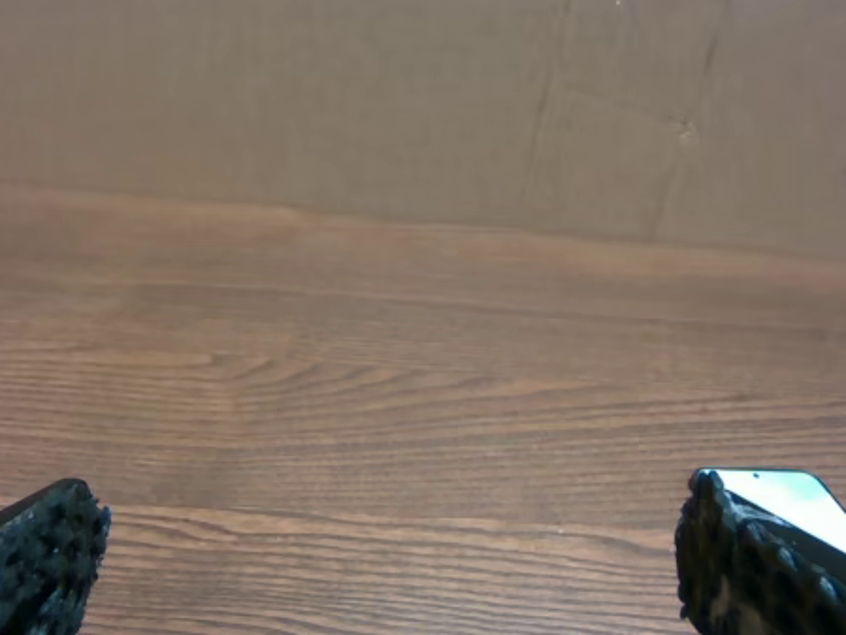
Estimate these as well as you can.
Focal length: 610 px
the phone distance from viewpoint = 330 millimetres
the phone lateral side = right
